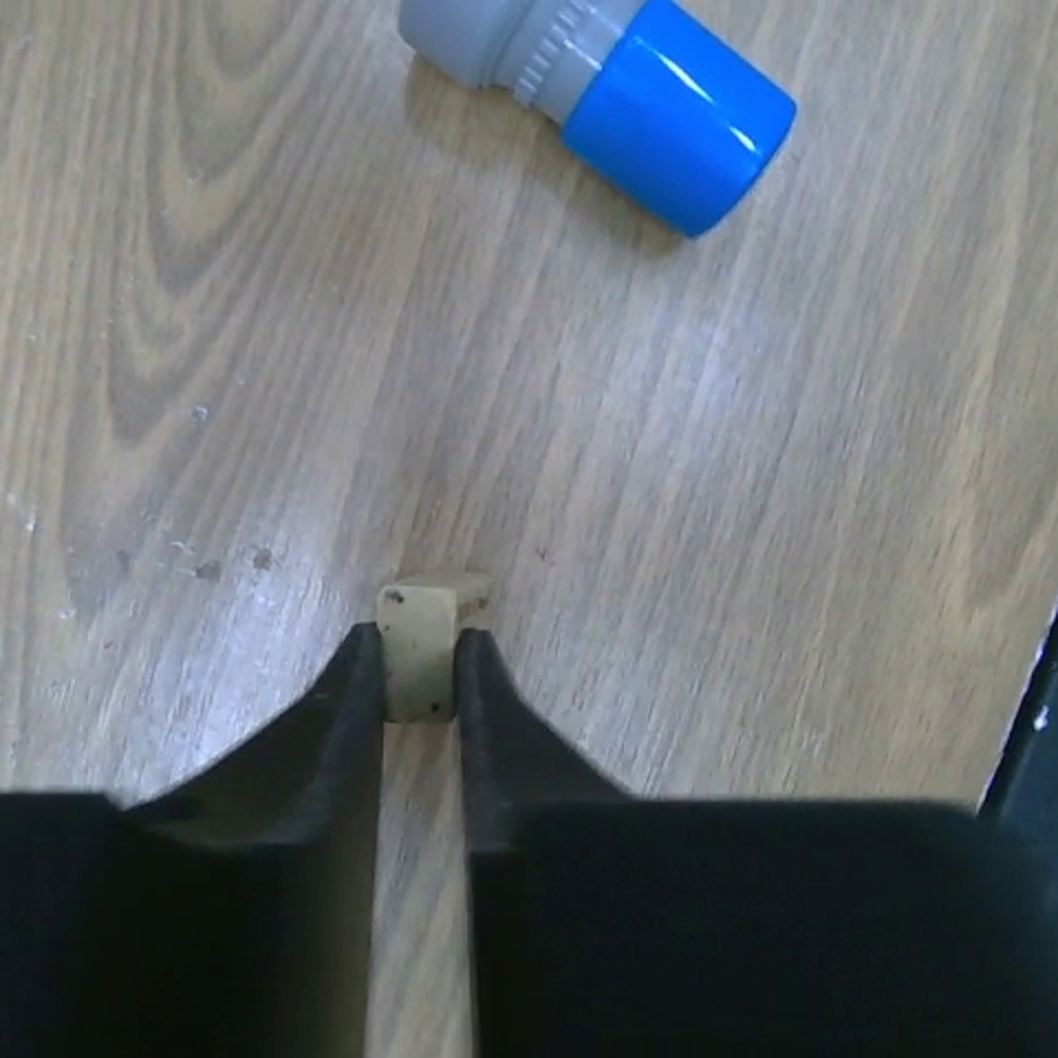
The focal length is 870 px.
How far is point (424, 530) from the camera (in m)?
0.168
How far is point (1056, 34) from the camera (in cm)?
16.4
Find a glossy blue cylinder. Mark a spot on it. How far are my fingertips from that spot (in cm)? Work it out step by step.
Where the fingertips would meet: pixel (424, 648), depth ≈ 14.9 cm
Glossy blue cylinder: pixel (679, 120), depth ≈ 13.8 cm
Forward = object depth - fingertip depth = 13.8 - 14.9 = -1.1 cm
Right of the fingertips ≈ 4.1 cm
Down from the fingertips ≈ -8.6 cm
Distance = √(forward² + right² + down²) = √((-1.1)² + 4.1² + (-8.6)²) = 9.6 cm
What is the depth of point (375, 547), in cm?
16.8
